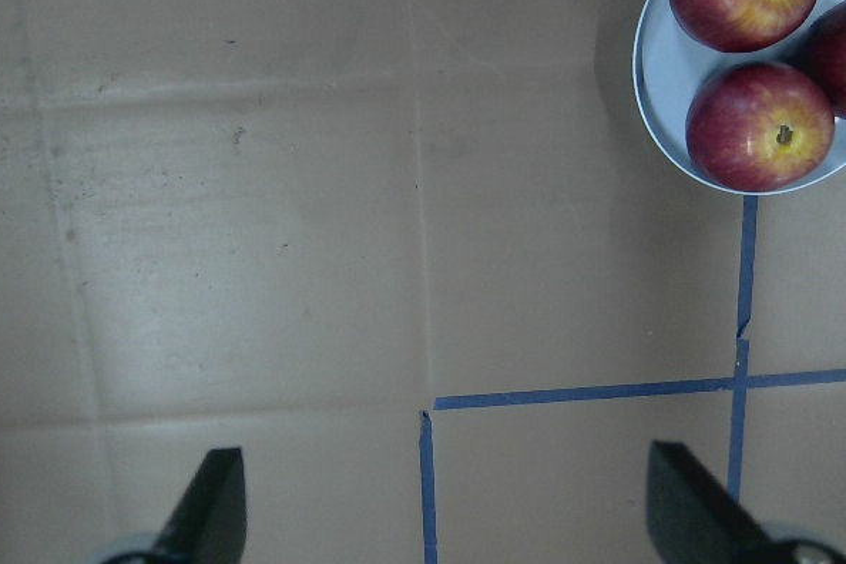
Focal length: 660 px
Checking alignment with the plate at pixel (672, 64): does the arm go left or right?

Right, as far as I can tell.

up or down, tool frame, gripper line to the plate at pixel (672, 64), how far

Should be 0.137 m up.

Approach-axis distance from fingertips to the plate at pixel (672, 64), please.

It's 0.290 m.

